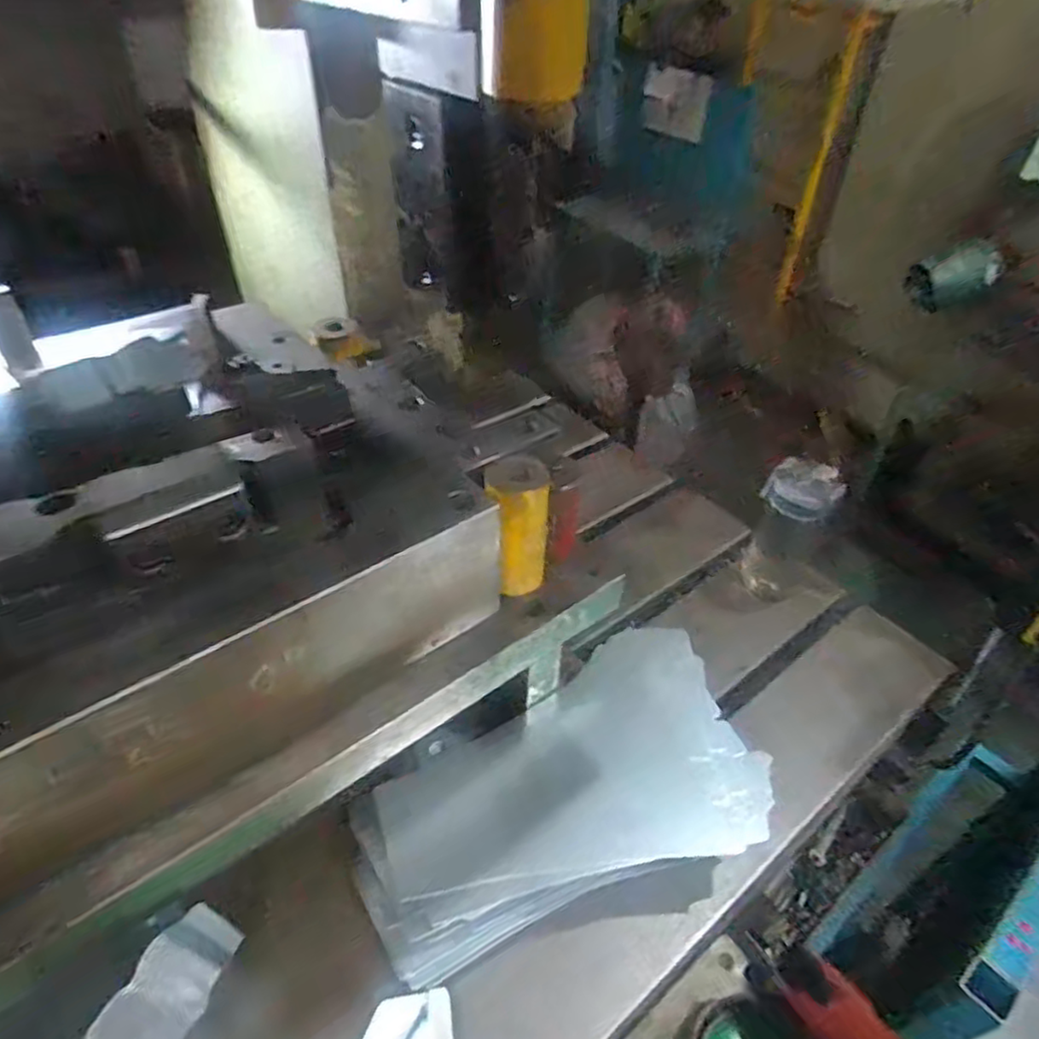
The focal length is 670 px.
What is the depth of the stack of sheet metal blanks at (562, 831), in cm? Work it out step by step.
Endpoints: (374, 929), (769, 755)
Physical span ≈ 37.8 cm
Apparent span = √((769 - 374)² + (929 - 755)²) = 432 px
Depth = focal length × physical span / apparent span = 670 × 37.8 / 432 = 58.6 cm
